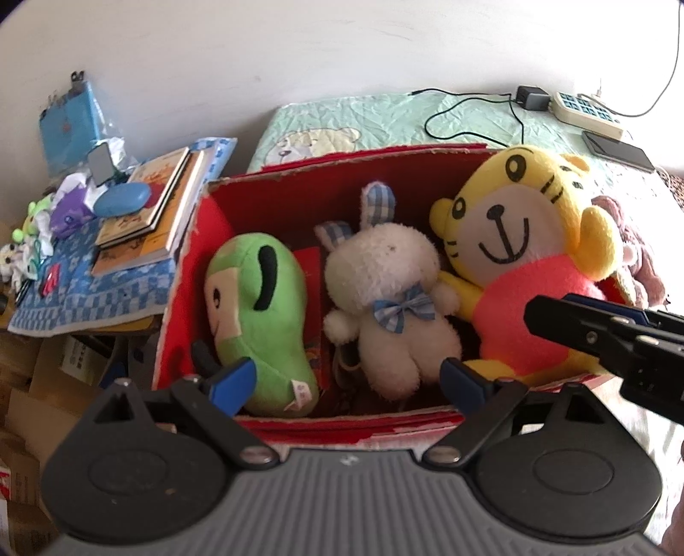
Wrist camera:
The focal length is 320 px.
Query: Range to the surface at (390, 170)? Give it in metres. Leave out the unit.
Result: 0.245
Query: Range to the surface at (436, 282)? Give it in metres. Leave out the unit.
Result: 0.220
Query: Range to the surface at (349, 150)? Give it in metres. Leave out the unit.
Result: 0.457
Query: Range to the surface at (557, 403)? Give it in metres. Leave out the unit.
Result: 0.073
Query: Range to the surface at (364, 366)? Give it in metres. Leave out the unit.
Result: 0.209
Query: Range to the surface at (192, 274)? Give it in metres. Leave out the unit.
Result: 0.209
